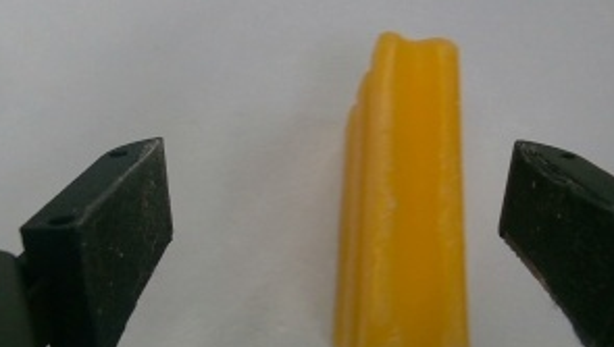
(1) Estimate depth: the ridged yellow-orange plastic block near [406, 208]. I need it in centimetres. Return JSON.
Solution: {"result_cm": 14.2}
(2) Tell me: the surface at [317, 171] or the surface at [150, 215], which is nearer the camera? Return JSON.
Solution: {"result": "surface at [150, 215]"}
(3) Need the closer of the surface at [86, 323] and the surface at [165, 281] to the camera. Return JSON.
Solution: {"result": "surface at [86, 323]"}
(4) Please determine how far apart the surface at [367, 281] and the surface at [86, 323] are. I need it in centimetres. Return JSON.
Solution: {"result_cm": 8.4}
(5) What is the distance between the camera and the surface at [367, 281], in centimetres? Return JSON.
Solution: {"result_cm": 13.7}
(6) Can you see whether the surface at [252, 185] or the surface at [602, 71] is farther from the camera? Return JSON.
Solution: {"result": "surface at [602, 71]"}
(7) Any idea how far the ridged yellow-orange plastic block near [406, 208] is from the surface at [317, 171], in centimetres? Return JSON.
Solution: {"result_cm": 7.4}
